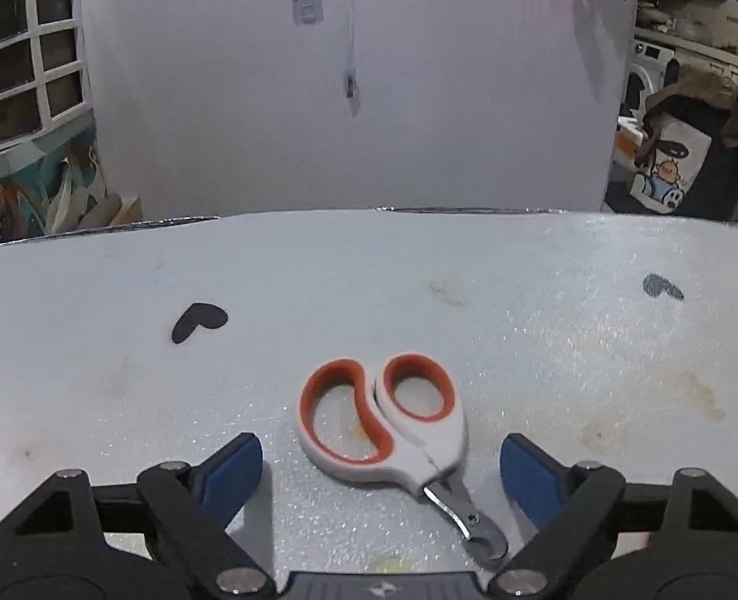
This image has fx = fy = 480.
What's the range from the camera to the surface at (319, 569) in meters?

0.128

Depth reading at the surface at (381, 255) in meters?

0.274

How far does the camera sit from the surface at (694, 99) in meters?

0.823

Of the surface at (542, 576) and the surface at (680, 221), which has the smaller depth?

surface at (542, 576)

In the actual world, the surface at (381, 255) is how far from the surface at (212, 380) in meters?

0.124

